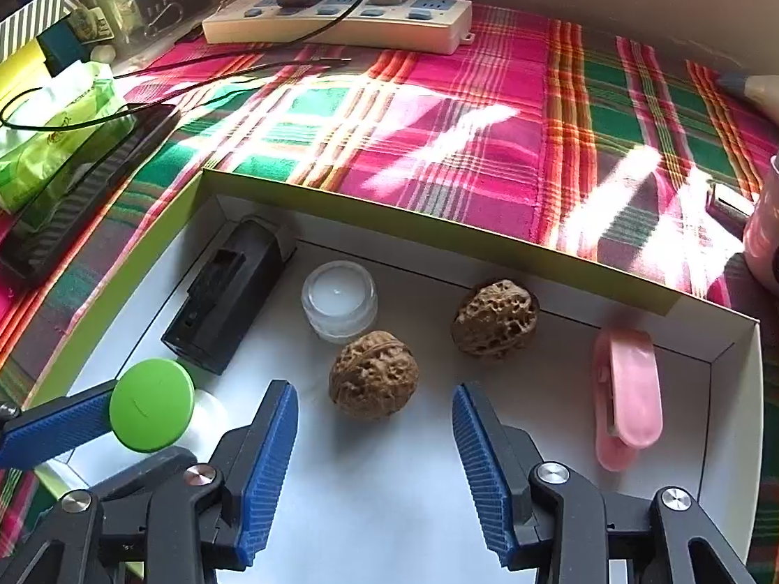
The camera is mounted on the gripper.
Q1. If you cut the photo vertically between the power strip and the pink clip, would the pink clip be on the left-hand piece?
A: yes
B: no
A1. B: no

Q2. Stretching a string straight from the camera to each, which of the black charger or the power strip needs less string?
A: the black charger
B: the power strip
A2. A: the black charger

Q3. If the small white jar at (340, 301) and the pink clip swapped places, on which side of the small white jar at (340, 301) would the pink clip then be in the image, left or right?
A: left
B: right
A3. A: left

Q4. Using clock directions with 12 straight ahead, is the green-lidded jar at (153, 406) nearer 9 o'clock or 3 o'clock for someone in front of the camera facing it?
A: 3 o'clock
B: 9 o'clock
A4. A: 3 o'clock

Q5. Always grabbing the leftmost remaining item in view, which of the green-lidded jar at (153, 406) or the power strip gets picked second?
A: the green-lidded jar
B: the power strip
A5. B: the power strip

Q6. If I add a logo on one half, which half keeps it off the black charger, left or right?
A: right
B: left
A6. A: right

